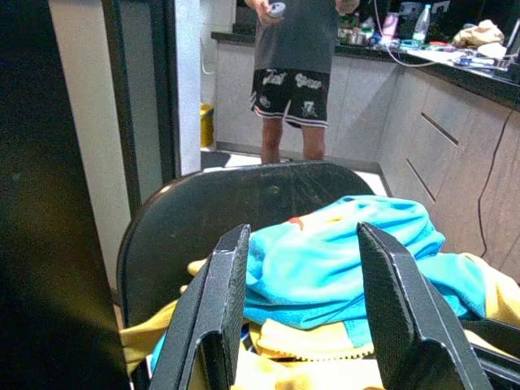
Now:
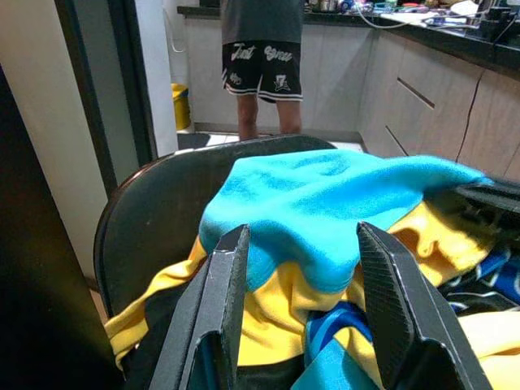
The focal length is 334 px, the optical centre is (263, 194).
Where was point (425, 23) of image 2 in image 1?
[452, 62]
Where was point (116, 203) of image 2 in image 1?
[143, 214]
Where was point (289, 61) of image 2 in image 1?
[318, 89]
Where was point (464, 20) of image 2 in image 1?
[491, 62]
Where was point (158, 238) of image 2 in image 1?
[179, 252]
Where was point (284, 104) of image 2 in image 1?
[310, 129]
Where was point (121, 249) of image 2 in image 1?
[144, 260]
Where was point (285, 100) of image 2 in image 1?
[311, 125]
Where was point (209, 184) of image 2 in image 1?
[233, 203]
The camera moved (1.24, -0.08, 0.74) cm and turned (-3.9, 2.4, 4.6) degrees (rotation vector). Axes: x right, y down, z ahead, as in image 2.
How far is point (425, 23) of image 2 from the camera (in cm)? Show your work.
Same point in image 1: (452, 62)
Lens distortion: small
Without the rotation = (452, 62) rotated by (3.9, -2.4, -4.6) degrees = (427, 24)
Parallax in x = 427 - 425 = 2 px, too small to triangulate
Depth by eye: about 123.7 cm
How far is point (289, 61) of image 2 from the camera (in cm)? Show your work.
Same point in image 1: (318, 89)
Lens distortion: small
Without the rotation = (318, 89) rotated by (3.9, -2.4, -4.6) degrees = (295, 60)
Parallax in x = 295 - 289 = 6 px, too small to triangulate
Depth by eye: about 110.3 cm
